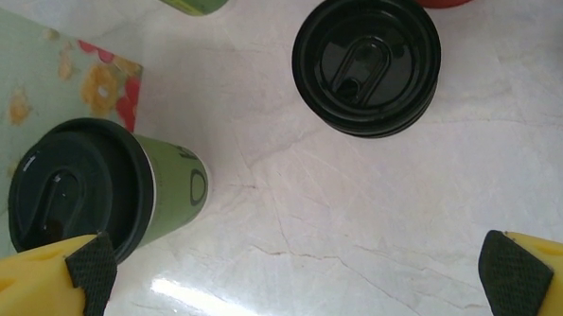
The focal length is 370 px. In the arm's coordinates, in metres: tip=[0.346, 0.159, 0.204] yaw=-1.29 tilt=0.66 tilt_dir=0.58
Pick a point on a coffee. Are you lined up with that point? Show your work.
Coffee: at (97, 187)
Where the gripper would land, going straight down: (353, 202)
Offset right in the image ≈ -0.122 m
Offset up in the image ≈ 0.013 m
Image right, in the arm's axes = (cos(yaw), sin(yaw)) = (cos(-1.29), sin(-1.29)) = (0.277, -0.961)
Image up, in the arm's axes = (-sin(yaw), cos(yaw)) = (0.961, 0.277)
Move = offset right · image right + offset up · image up = -0.122 · (0.277, -0.961) + 0.013 · (0.961, 0.277) = (-0.021, 0.121) m
New position = tip + move = (0.346, 0.159) + (-0.021, 0.121) = (0.325, 0.280) m
Distance to move = √((-0.021)² + 0.121²) = 0.123 m
Lined up (within 0.02 m)? 0.123 ≥ 0.02, so no
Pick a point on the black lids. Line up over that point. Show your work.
Black lids: at (366, 59)
Where the gripper would land, going straight down: (353, 202)
Offset right in the image ≈ 0.016 m
Offset up in the image ≈ 0.094 m
Image right, in the arm's axes = (cos(yaw), sin(yaw)) = (cos(-1.29), sin(-1.29)) = (0.277, -0.961)
Image up, in the arm's axes = (-sin(yaw), cos(yaw)) = (0.961, 0.277)
Move = offset right · image right + offset up · image up = 0.016 · (0.277, -0.961) + 0.094 · (0.961, 0.277) = (0.095, 0.011) m
New position = tip + move = (0.346, 0.159) + (0.095, 0.011) = (0.441, 0.170) m
Distance to move = √(0.095² + 0.011²) = 0.096 m
Lined up already (within 0.02 m)? 0.096 ≥ 0.02, so no
